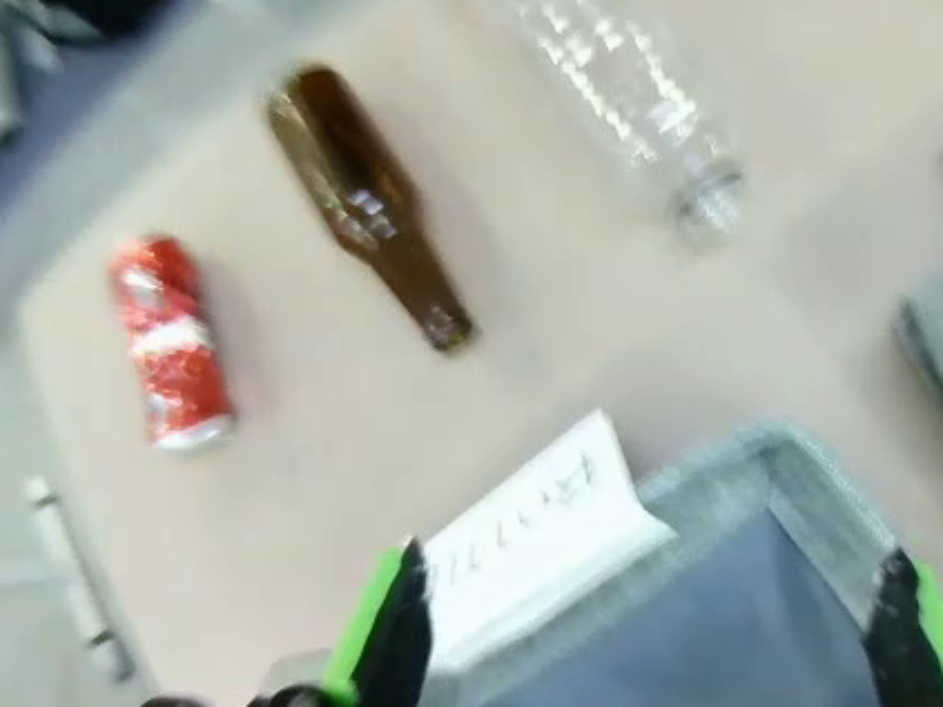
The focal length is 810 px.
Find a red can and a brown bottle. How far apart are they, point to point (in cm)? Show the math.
Red can: pixel (152, 268), depth ≈ 43.6 cm
Brown bottle: pixel (355, 179), depth ≈ 41.3 cm
Gap in the image plane ≈ 14.3 cm
Depth gap = 43.6 - 41.3 = 2.3 cm
Distance = sqrt(gap in the image plane^2 + depth gap^2) = sqrt(14.3^2 + 2.3^2) = 14.5 cm
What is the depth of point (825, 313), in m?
0.405
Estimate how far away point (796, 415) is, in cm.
40.3
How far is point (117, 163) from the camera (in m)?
1.635
